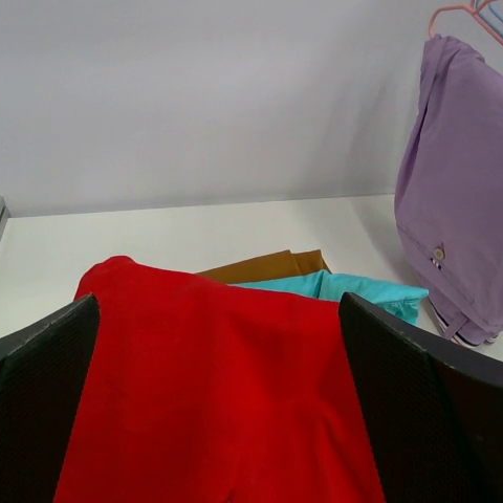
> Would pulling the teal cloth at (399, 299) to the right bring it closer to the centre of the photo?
no
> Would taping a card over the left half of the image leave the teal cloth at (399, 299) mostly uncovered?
yes
